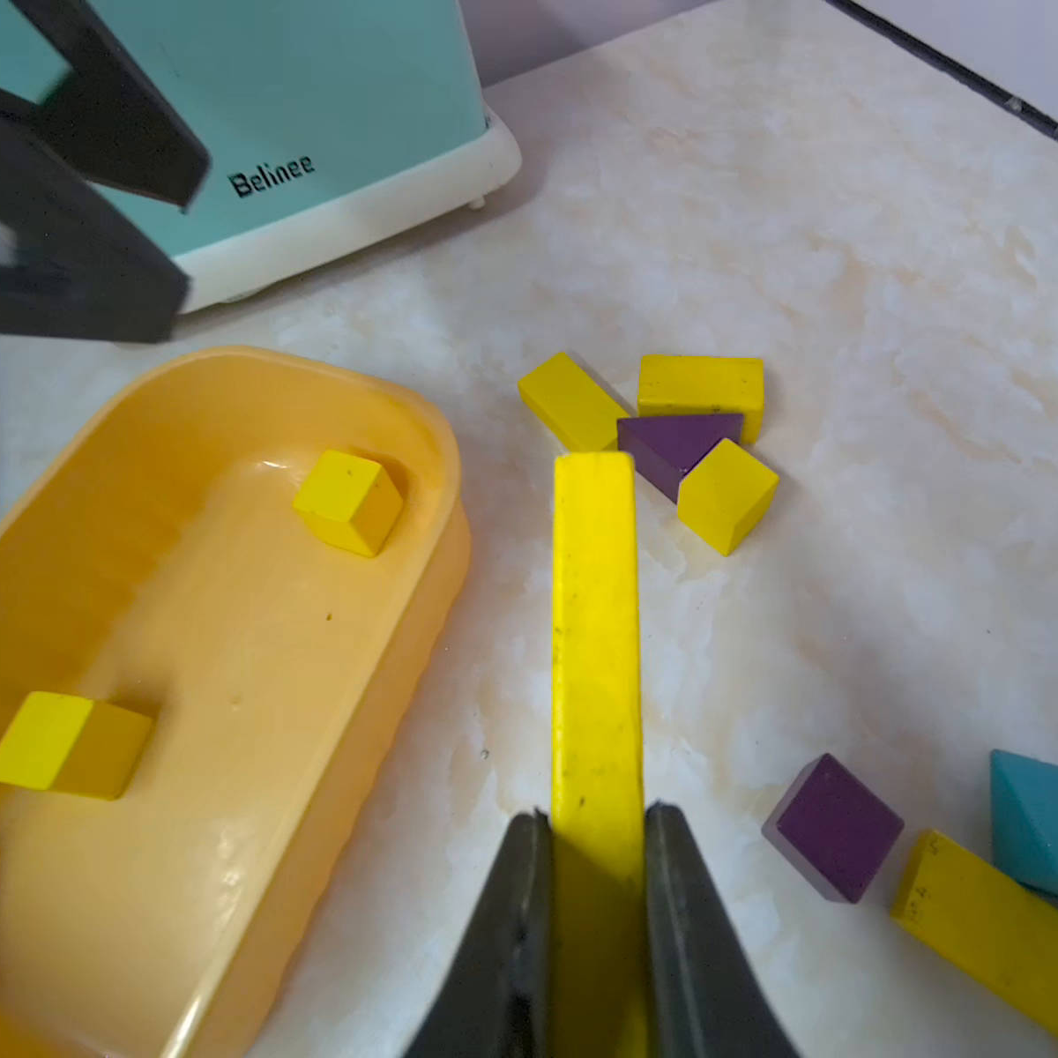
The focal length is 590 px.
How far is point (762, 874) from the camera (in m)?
0.208
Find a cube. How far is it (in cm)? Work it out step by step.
Location: (830, 828)
Edges: (798, 870), (870, 791)
Size in pixels = sqrt((870 - 798)**2 + (870 - 791)**2) = 107 px
Physical size ~ 3.3 cm
Distance from the camera = focal length * physical size / size in pixels = 590 * 3.3 / 107 = 18.2 cm
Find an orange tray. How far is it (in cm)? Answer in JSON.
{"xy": [1, 920], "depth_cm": 21.4}
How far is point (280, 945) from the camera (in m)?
0.185
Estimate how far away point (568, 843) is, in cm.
8.9
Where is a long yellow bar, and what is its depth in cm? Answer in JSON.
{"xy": [600, 982], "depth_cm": 8.2}
